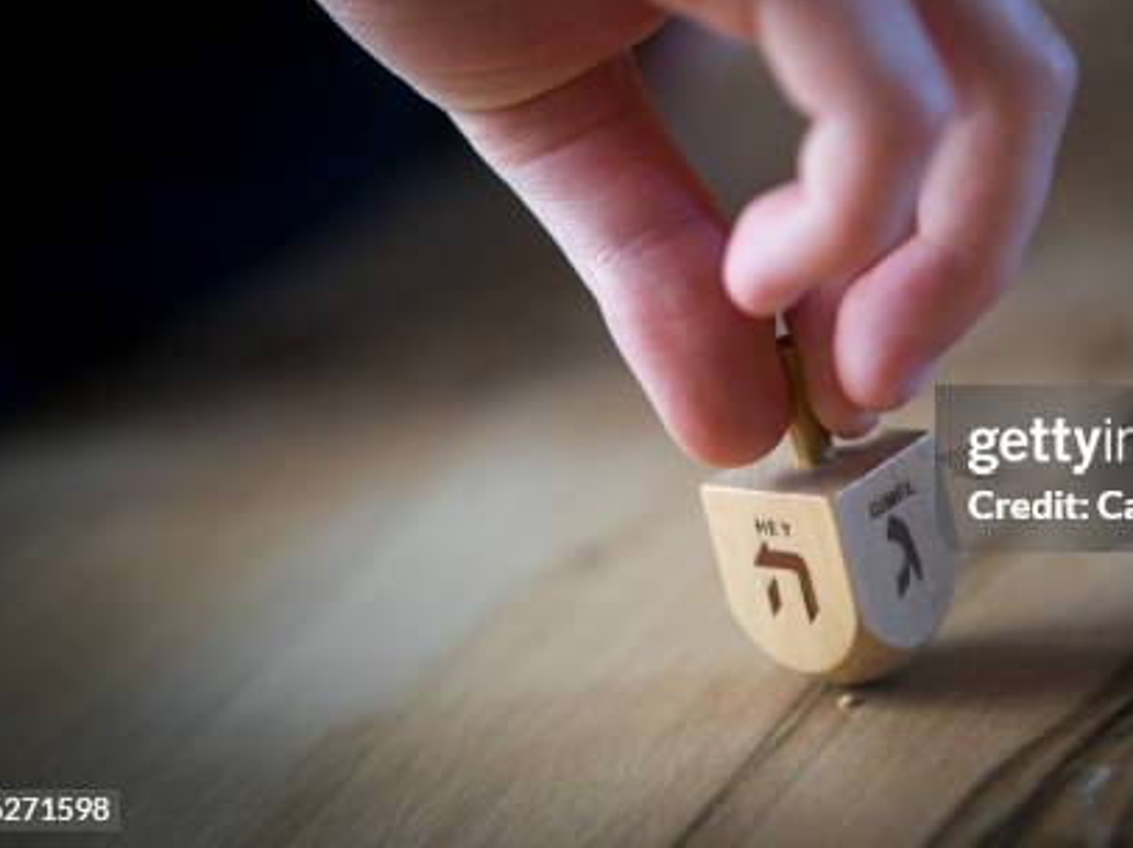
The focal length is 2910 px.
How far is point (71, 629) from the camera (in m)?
0.417
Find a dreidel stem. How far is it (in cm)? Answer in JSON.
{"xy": [802, 411], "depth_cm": 36.0}
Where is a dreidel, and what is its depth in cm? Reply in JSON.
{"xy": [833, 545], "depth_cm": 35.0}
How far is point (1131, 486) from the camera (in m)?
0.407
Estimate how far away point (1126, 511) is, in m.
0.402
